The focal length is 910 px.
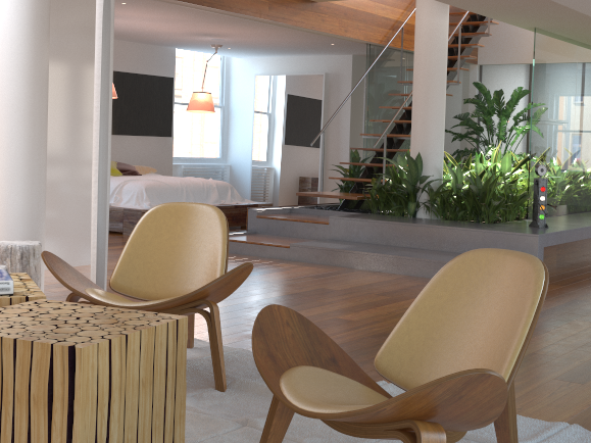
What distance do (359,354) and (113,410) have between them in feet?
7.42

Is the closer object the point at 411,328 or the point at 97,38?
the point at 411,328

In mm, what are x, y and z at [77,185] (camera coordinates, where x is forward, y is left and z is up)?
(7331, 1734, 293)

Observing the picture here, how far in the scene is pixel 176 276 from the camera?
4.32m

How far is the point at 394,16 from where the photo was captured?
1093 cm

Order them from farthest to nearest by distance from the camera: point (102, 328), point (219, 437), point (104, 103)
point (104, 103)
point (219, 437)
point (102, 328)

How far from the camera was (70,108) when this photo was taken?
284 inches

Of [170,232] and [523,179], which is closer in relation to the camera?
[170,232]

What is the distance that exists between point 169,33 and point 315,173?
3.19 m

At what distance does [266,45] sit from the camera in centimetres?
1212

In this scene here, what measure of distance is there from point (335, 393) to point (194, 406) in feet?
3.74

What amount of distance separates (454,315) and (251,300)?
334cm

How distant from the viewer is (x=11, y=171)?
5636 mm

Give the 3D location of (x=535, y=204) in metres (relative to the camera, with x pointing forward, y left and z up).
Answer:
(7.99, -2.15, 0.15)

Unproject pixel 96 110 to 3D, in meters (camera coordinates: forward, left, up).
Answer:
(5.36, 1.16, 0.65)

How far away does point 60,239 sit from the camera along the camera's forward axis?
725 centimetres

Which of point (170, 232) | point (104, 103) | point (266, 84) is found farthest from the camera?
point (266, 84)

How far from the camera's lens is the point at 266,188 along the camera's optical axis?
1377cm

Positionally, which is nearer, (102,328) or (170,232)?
(102,328)

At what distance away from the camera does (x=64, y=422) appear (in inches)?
92.3

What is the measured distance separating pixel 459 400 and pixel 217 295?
1944 millimetres

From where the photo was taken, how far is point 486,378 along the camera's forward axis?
83.4 inches

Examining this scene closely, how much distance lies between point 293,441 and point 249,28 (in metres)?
7.76
